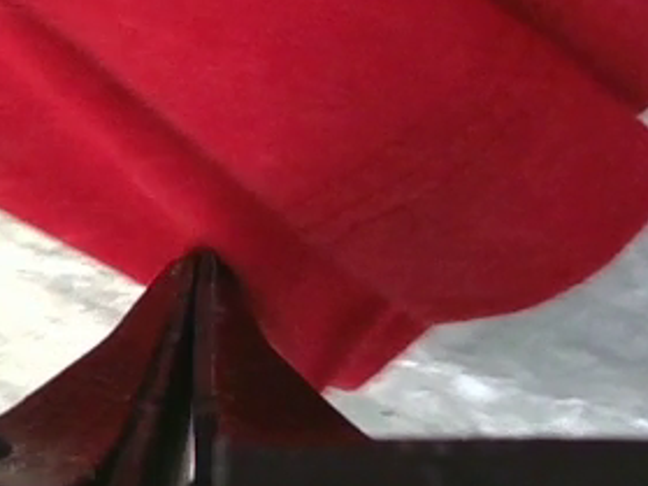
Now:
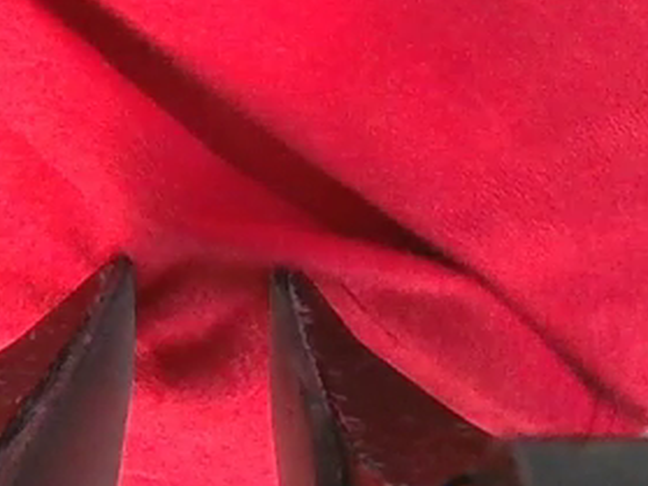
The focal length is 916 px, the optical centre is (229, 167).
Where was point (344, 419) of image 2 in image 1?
on the gripper
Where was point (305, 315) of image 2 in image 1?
on the gripper
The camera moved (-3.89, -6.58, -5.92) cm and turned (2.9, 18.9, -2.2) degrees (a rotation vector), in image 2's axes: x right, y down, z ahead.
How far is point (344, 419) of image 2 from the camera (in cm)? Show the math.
In image 1: it moves with the camera, so can't triangulate
Depth by eye: about 8.3 cm
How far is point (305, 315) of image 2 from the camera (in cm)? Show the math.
In image 1: it moves with the camera, so can't triangulate
Depth by eye: about 11.5 cm
